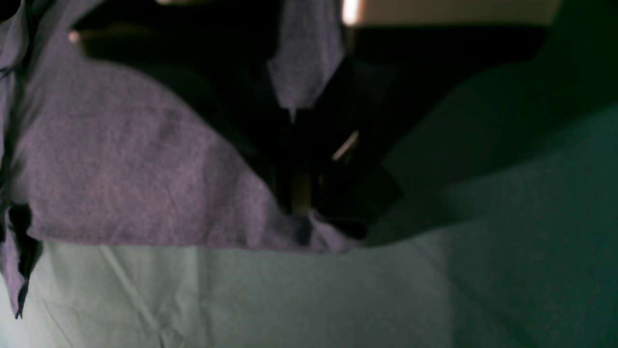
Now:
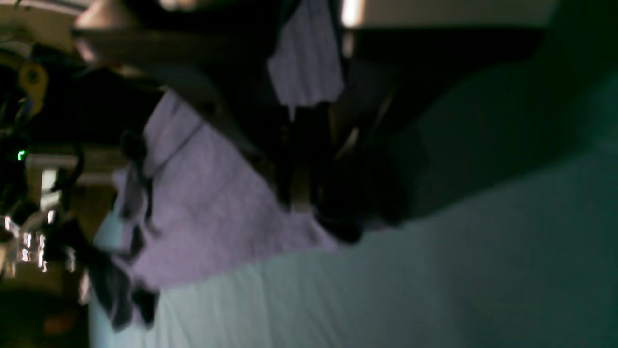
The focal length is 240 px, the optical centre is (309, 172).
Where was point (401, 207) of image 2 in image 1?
moved
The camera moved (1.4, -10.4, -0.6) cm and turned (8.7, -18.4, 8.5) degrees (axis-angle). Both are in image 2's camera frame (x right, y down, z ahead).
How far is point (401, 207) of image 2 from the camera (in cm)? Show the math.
Match in image 1: it moved, so can't triangulate
Estimated depth: about 11.8 cm
